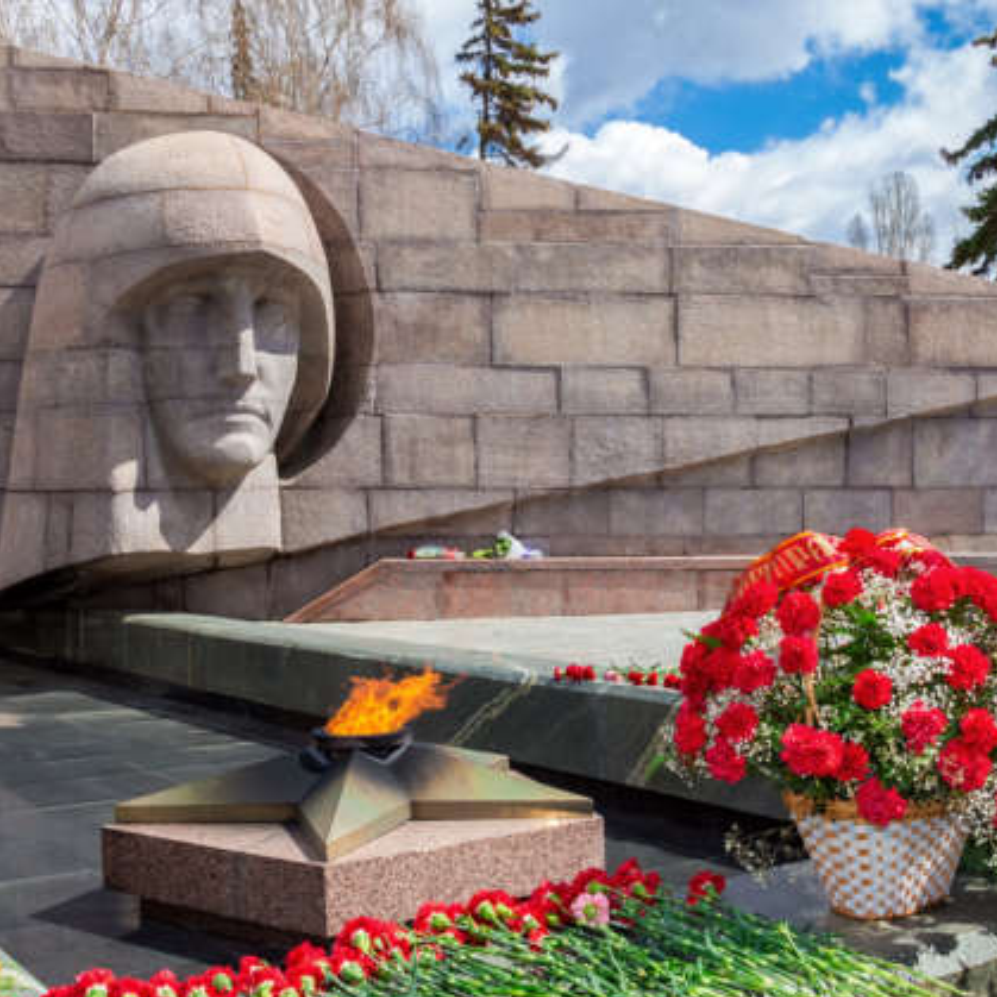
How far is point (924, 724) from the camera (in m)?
2.754
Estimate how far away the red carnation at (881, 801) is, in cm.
280.7
